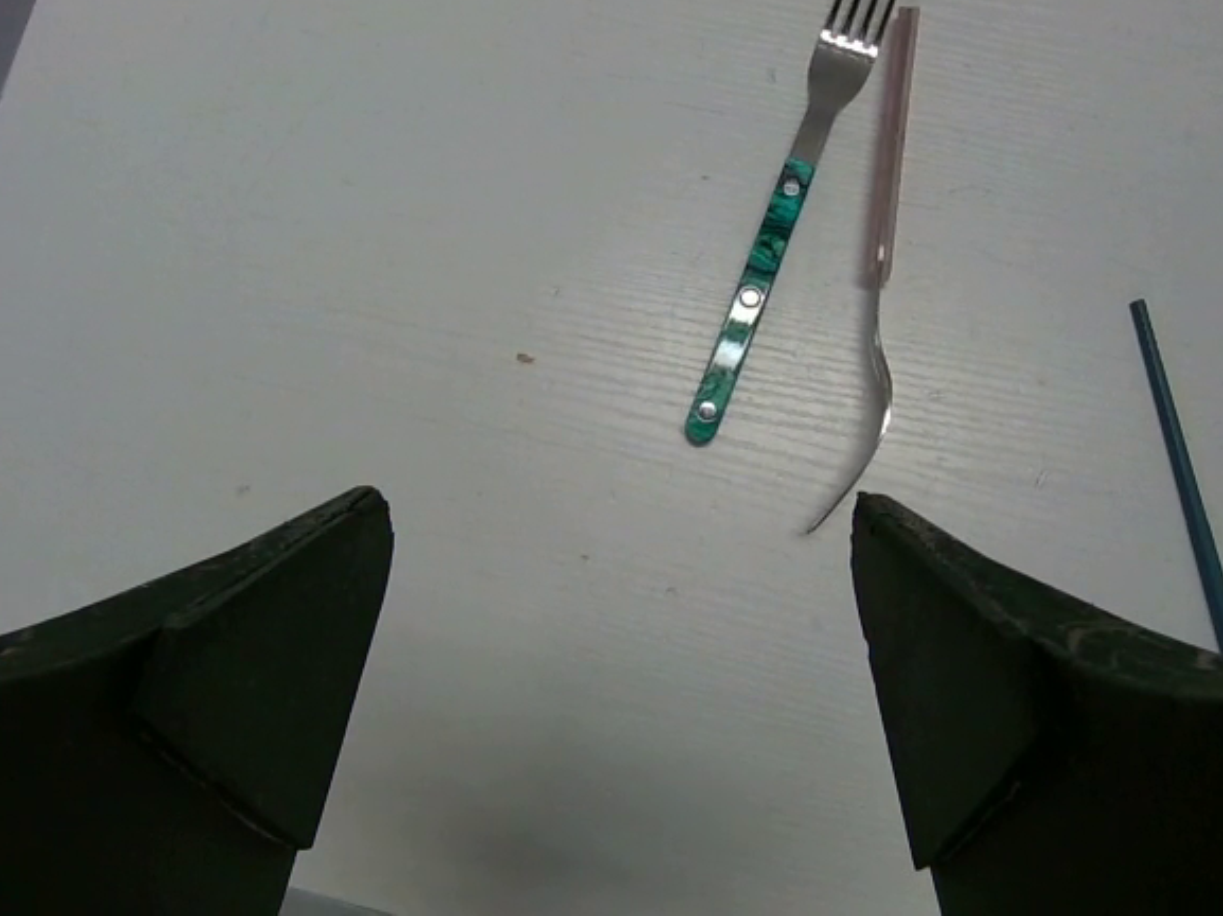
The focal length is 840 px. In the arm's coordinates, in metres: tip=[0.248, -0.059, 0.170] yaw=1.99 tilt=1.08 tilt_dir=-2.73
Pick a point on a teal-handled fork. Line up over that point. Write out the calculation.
Teal-handled fork: pixel (848, 45)
Spot straight below the gripper: (638, 545)
Error right in the image ≈ 0.085 m
Error up in the image ≈ 0.199 m
Image right, in the arm's axes = (cos(yaw), sin(yaw)) = (cos(1.99), sin(1.99)) = (-0.407, 0.913)
Image up, in the arm's axes = (-sin(yaw), cos(yaw)) = (-0.913, -0.407)
Move = error right × image right + error up × image up = 0.085 × (-0.407, 0.913) + 0.199 × (-0.913, -0.407) = (-0.216, -0.003) m
Target = tip + move = (0.248, -0.059) + (-0.216, -0.003) = (0.032, -0.062) m
Distance to move = √((-0.216)² + (-0.003)²) = 0.216 m
Lined up before the move (within 0.02 m)? 0.216 ≥ 0.02, so no
